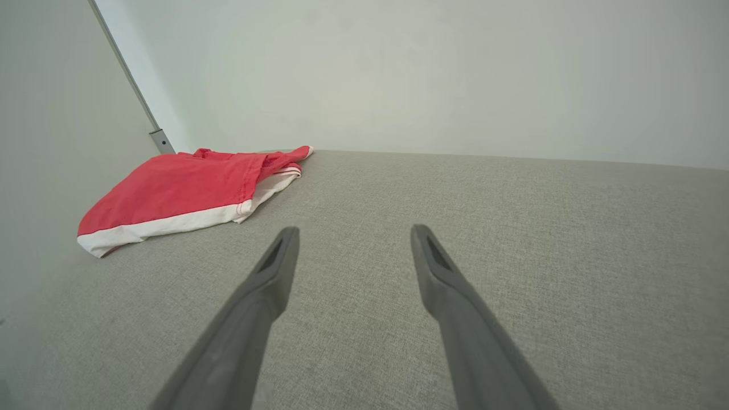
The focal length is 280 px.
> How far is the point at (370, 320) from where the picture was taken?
0.188 m
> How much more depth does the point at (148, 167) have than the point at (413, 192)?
0.064 m
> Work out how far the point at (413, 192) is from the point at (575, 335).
0.194 m
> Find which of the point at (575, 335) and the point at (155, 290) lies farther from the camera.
the point at (155, 290)
